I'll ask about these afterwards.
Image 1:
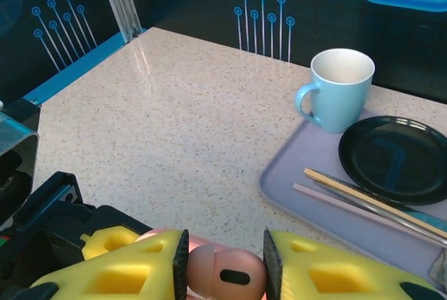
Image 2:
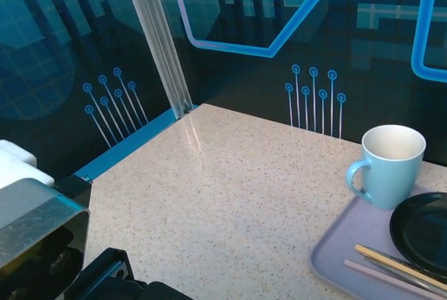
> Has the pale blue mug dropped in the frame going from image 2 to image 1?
no
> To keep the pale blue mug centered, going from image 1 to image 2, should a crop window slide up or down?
down
